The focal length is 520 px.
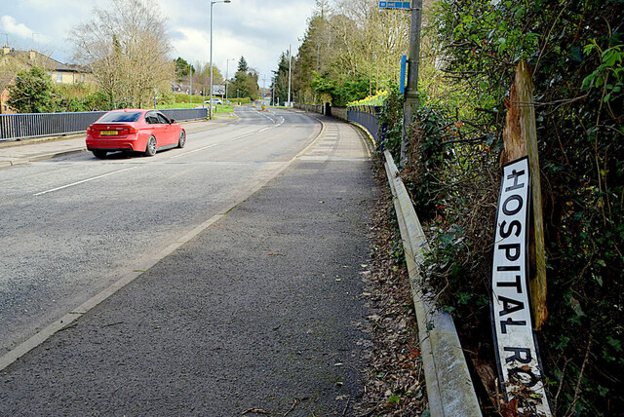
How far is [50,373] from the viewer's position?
3.60 meters

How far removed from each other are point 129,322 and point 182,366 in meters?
0.99

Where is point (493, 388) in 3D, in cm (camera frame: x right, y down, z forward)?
(100, 99, 285)

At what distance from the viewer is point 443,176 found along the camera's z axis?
6820 millimetres

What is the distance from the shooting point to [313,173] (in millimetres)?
14578

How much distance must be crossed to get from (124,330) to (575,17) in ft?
12.8

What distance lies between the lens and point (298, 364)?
3.79 meters

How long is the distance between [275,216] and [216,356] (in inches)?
200

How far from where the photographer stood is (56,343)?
4066 millimetres

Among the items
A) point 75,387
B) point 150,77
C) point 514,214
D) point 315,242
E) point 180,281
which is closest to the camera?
point 514,214

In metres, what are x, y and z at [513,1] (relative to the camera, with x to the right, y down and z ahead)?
(1.24, -1.28, 3.20)

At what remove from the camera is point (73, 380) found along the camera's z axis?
3.51 meters

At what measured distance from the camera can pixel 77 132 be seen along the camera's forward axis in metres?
24.1

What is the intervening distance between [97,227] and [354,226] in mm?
3963

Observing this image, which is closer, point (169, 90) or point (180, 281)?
point (180, 281)

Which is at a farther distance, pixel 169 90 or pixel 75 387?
pixel 169 90

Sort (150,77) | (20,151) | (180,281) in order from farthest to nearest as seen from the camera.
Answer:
(150,77) → (20,151) → (180,281)

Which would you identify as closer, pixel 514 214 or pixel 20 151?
pixel 514 214

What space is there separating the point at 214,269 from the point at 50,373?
8.24ft

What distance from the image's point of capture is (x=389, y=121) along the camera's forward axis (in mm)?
14719

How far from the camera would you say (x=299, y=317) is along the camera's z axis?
15.3 ft

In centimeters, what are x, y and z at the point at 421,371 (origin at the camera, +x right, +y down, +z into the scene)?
(73, 109, 348)

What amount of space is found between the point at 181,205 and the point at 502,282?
791cm
